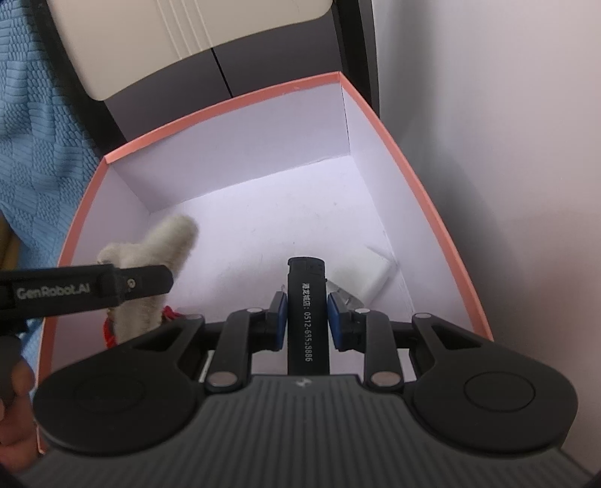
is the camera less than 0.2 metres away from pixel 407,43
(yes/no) no
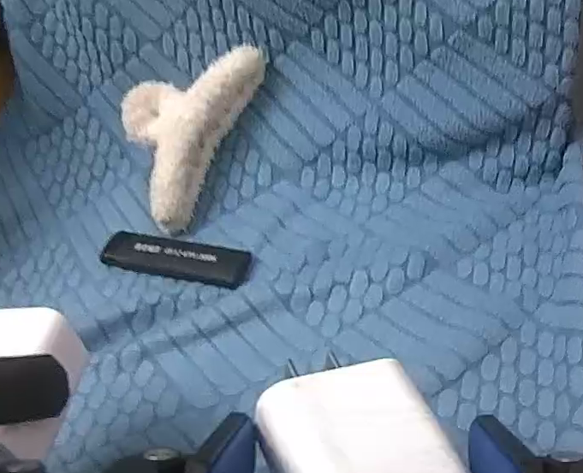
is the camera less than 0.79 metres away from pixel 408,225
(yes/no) yes
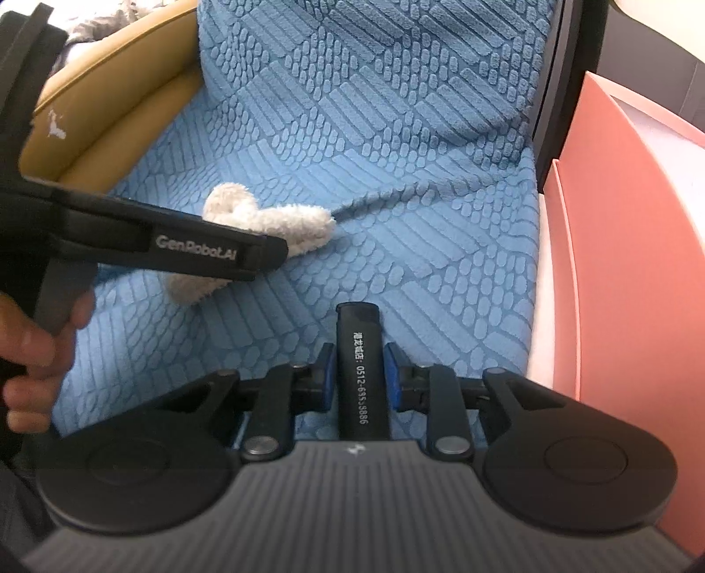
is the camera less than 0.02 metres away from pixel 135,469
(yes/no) no
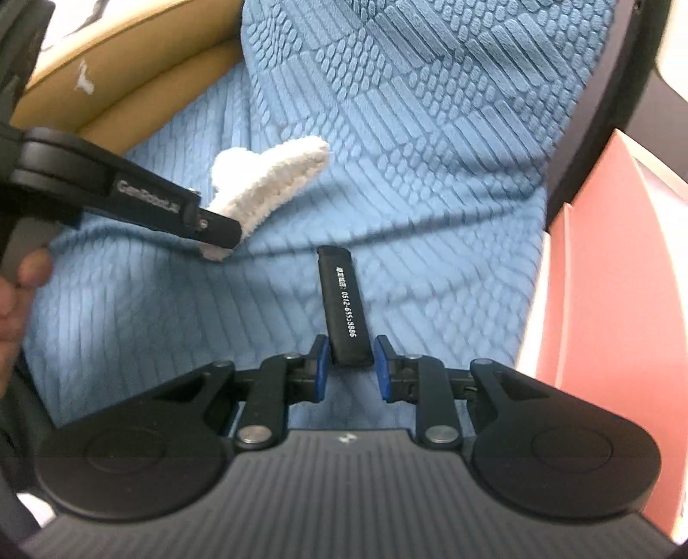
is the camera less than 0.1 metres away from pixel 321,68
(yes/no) no
